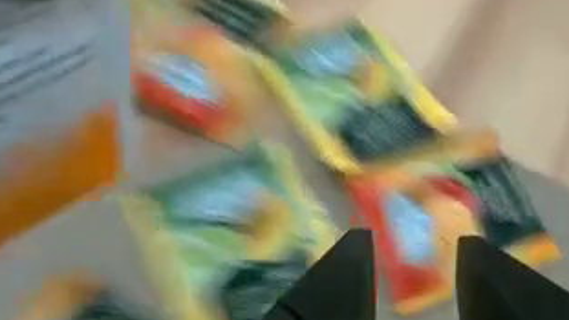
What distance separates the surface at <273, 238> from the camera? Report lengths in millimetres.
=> Roughly 242 millimetres from the viewpoint.
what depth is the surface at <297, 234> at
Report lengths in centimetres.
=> Approximately 24.3 centimetres.
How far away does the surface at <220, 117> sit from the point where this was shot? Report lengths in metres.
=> 0.270 metres from the camera.
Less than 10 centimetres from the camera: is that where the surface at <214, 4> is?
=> no
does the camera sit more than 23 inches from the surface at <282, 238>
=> no
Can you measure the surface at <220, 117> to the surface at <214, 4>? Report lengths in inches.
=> Estimated: 2.6 inches.
